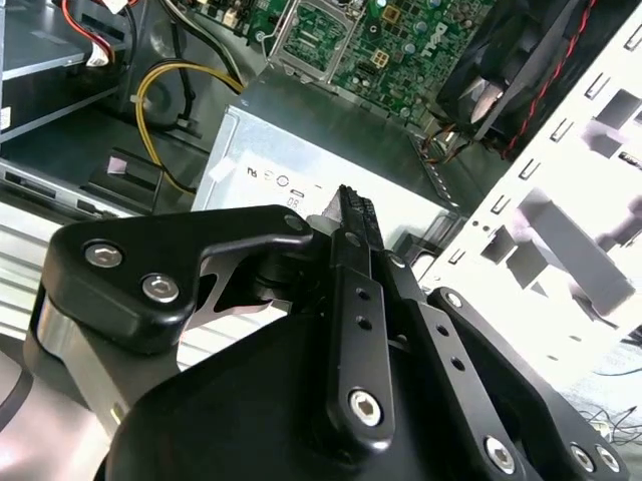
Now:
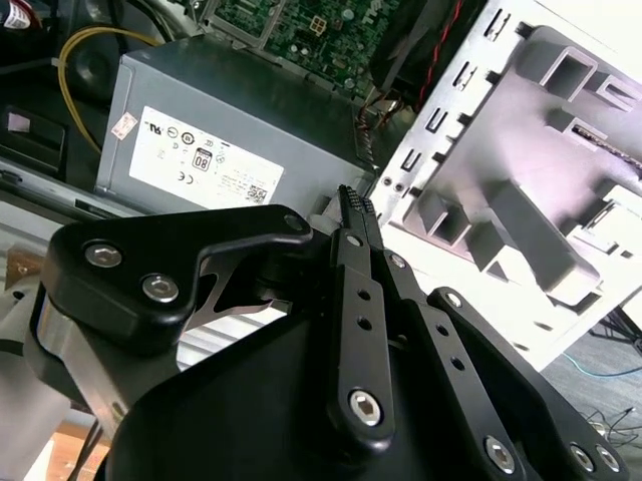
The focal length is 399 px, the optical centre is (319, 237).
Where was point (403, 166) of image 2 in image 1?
[493, 210]
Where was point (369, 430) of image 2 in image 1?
on the gripper
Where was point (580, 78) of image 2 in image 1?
[631, 111]
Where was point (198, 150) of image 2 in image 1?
[291, 192]
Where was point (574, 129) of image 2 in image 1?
[620, 156]
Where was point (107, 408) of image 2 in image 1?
on the gripper
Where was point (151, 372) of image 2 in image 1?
on the gripper
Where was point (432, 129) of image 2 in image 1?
[524, 177]
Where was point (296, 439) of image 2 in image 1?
on the gripper
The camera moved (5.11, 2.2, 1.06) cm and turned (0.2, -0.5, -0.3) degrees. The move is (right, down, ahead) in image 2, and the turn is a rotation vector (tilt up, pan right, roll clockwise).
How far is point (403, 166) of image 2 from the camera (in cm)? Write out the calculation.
Same point in image 1: (493, 210)
Lens distortion: small
Corrected for the turn = (493, 210) rotated by (-0.2, 0.5, 0.3) degrees = (497, 212)
Disparity in x = 497 − 403 = 94 px
Pixels from centre = 497 − 319 = 178 px
Depth = (focal length × move right − pixels from centre × move ahead) / disparity = (399 × 5.11 − 178 × 1.06) / 94 = (2038.89 − 188.68) / 94 = 1850.21 / 94 = 19.7 cm
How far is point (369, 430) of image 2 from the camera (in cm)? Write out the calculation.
Same point in image 1: it moves with the camera, so can't triangulate
Estimated depth ≈ 6.1 cm
